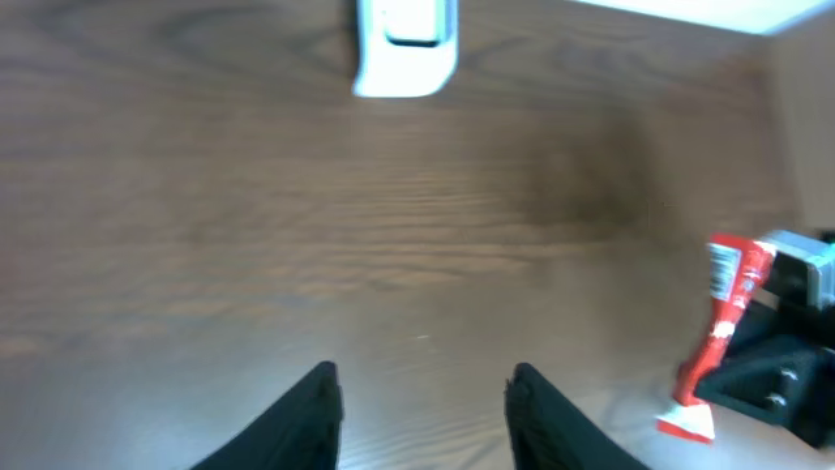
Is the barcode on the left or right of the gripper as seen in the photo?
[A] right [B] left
[A] right
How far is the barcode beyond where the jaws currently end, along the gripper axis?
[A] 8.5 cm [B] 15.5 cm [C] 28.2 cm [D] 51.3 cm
[B] 15.5 cm
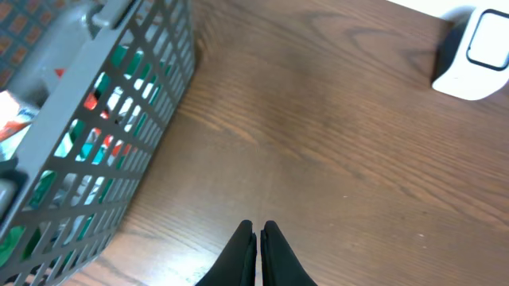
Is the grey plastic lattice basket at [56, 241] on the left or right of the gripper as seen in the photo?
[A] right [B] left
[B] left
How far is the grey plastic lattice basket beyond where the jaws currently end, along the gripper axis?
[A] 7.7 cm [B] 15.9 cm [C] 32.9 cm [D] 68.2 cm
[A] 7.7 cm
